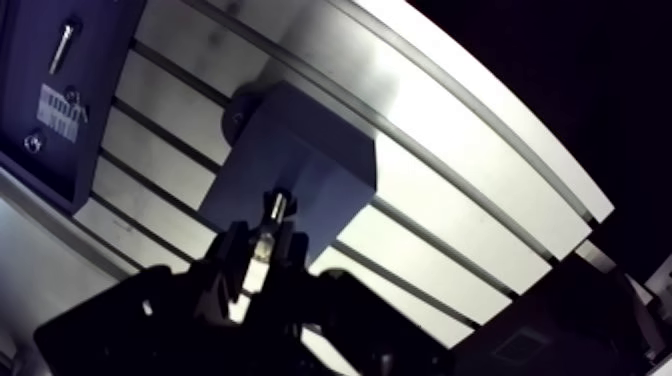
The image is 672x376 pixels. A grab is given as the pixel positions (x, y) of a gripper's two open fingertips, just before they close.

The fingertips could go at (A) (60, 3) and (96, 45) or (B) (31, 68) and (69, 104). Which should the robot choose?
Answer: A

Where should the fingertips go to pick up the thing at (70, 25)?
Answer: [[54, 36], [76, 58]]

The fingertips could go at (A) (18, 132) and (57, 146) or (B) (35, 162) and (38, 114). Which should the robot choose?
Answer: A

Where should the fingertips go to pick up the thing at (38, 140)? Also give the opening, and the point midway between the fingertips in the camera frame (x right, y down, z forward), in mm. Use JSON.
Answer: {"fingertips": [[25, 135], [49, 144]], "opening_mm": 34, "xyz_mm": [-265, -52, 266]}

